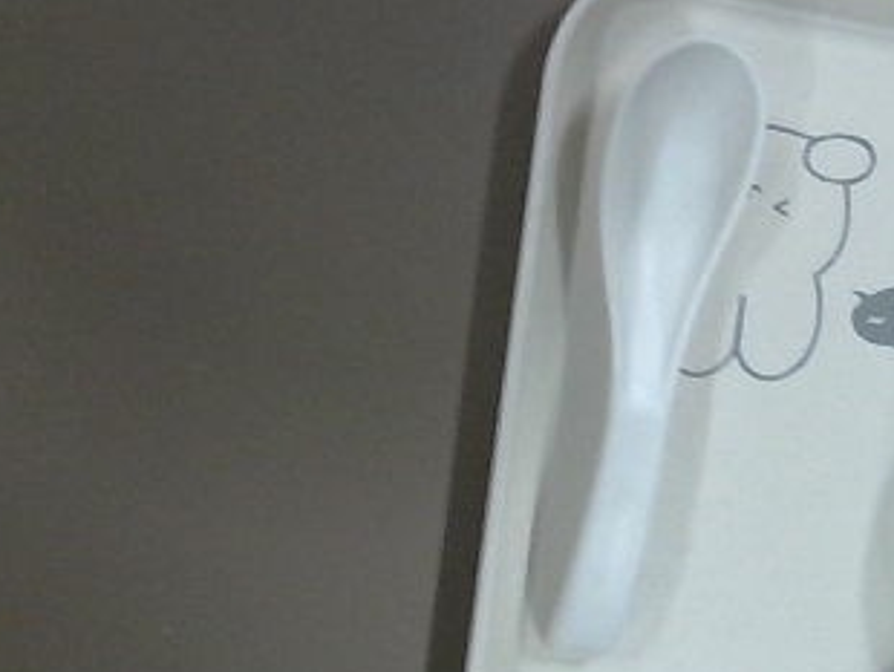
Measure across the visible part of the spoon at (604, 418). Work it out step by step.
Actual size ≈ 13.9 cm
Opposite edges: (545, 628), (710, 45)
Size in the image = √((710 - 545)² + (628 - 45)²) = 606 px
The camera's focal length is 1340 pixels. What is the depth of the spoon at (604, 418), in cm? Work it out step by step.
Depth = focal length · actual size / size in the image = 1340 · 13.9 / 606 = 30.7 cm
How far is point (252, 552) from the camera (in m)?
0.30
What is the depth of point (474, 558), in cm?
31.4
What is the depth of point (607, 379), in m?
0.30
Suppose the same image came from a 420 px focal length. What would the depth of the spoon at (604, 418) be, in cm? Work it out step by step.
Depth = focal length · actual size / size in the image = 420 · 13.9 / 606 = 9.6 cm
